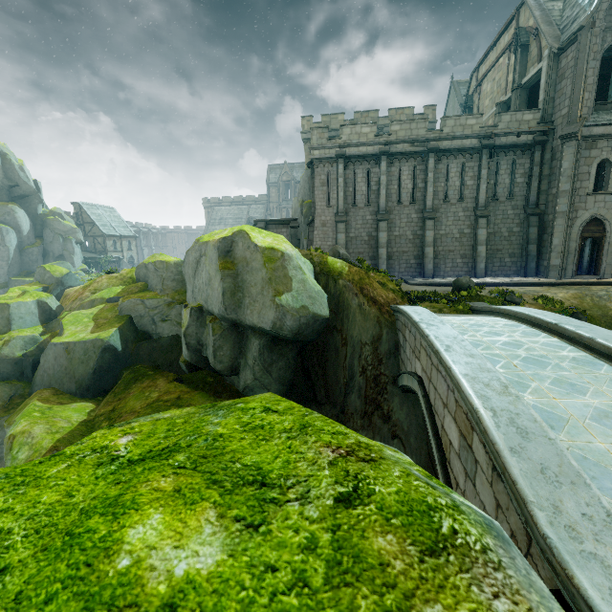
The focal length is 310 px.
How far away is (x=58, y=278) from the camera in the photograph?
86.0ft

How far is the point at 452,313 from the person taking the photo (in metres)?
12.0

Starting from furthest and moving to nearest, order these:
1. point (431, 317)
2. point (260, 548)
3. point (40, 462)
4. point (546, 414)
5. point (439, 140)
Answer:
point (439, 140) → point (431, 317) → point (546, 414) → point (40, 462) → point (260, 548)

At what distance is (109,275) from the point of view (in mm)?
21688

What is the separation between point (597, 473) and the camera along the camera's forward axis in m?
3.44

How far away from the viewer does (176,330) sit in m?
16.4

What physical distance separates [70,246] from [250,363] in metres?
48.1

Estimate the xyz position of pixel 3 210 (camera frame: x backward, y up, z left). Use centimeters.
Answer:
(-3994, 1242, 3950)

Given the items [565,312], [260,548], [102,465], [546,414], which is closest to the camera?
[260,548]

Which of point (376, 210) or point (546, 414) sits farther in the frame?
point (376, 210)

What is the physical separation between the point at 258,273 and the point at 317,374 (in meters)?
4.90

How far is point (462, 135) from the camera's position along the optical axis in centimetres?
2044

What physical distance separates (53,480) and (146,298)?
18.3 metres

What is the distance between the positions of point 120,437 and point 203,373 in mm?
13433

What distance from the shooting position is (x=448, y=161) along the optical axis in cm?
2117

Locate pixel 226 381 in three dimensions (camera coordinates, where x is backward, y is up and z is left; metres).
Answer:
(-12.97, -3.18, 3.38)

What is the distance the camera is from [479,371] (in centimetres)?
490

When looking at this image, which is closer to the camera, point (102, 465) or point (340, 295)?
point (102, 465)

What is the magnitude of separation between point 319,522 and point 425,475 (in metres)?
0.39

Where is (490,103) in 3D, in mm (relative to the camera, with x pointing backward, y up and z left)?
(-28094, 18568, -16900)

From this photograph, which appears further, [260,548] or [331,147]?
[331,147]

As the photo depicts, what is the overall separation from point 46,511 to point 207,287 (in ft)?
37.5

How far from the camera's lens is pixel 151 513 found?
2.67 ft
